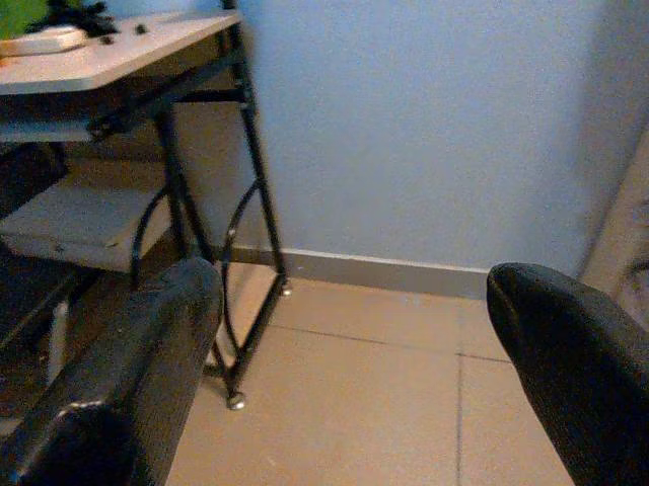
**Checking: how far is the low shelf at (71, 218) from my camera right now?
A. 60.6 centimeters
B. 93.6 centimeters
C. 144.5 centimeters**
B.

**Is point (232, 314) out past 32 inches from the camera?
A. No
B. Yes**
B.

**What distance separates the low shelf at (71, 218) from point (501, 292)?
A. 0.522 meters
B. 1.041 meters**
B.

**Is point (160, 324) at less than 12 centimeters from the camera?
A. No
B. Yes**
B.

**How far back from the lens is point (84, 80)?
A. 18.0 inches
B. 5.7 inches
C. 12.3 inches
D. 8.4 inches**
A.

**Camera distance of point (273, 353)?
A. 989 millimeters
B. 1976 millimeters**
A.

